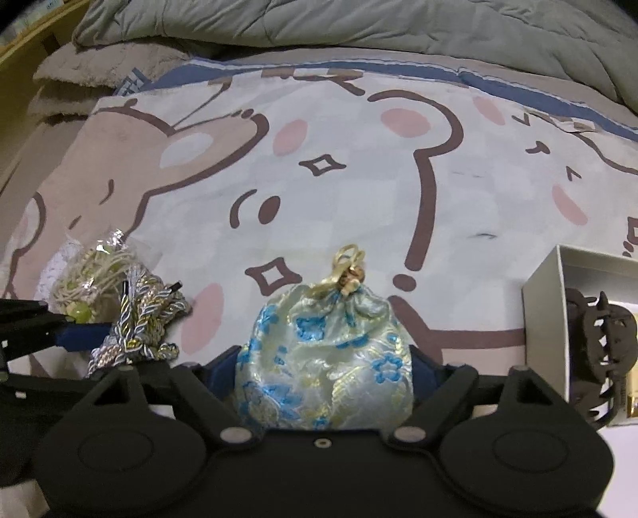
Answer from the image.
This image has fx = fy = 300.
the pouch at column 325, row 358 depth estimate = 116 mm
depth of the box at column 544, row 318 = 130 mm
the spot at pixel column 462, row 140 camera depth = 228 mm
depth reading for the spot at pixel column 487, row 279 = 173 mm
